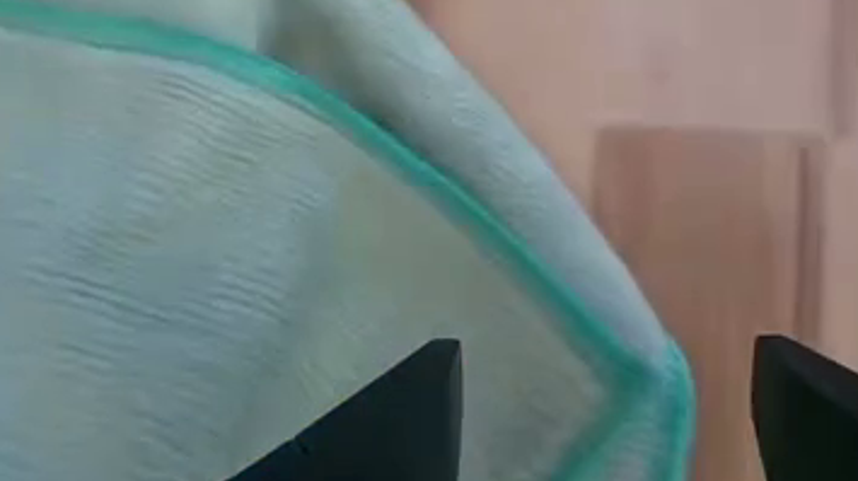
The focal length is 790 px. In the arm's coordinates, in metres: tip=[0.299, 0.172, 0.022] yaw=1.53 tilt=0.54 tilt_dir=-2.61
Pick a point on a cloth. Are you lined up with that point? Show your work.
Cloth: at (196, 194)
Spot straight below the gripper: (639, 362)
Gap right in the picture ≈ -0.077 m
Gap up in the picture ≈ 0.028 m
Picture right, in the arm's axes = (cos(yaw), sin(yaw)) = (cos(1.53), sin(1.53)) = (0.041, 0.999)
Picture up, in the arm's axes = (-sin(yaw), cos(yaw)) = (-0.999, 0.041)
Move = gap right × picture right + gap up × picture up = -0.077 × (0.041, 0.999) + 0.028 × (-0.999, 0.041) = (-0.031, -0.076) m
New position = tip + move = (0.299, 0.172) + (-0.031, -0.076) = (0.268, 0.096) m
Length of the move = √((-0.031)² + (-0.076)²) = 0.082 m
Lined up (within 0.02 m)? 0.082 ≥ 0.02, so no
